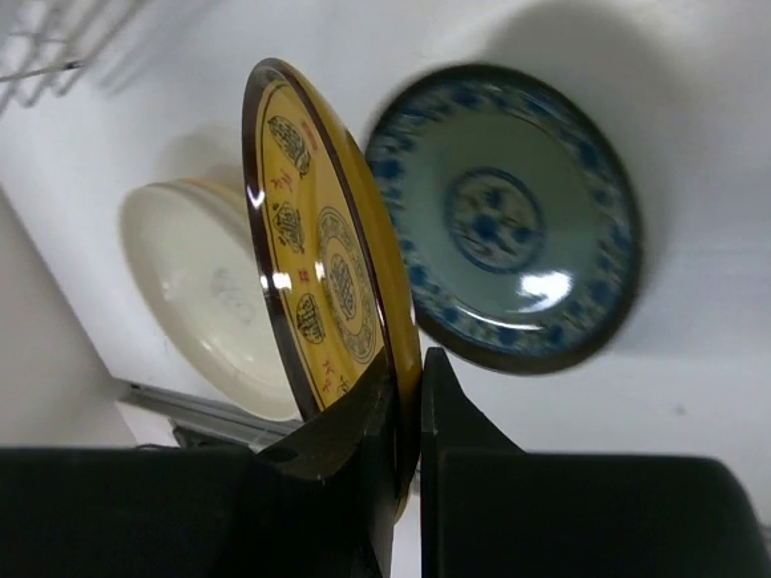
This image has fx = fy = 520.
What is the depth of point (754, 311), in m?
0.201
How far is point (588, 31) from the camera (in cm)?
19.2
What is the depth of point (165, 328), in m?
0.450
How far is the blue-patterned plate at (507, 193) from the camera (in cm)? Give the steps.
True size ≈ 14.4 cm
Edge pixels: (466, 67), (559, 368)
Apparent size = √((559 - 466)² + (368 - 67)²) = 315 px
Depth = focal length · true size / apparent size = 520 · 14.4 / 315 = 23.8 cm
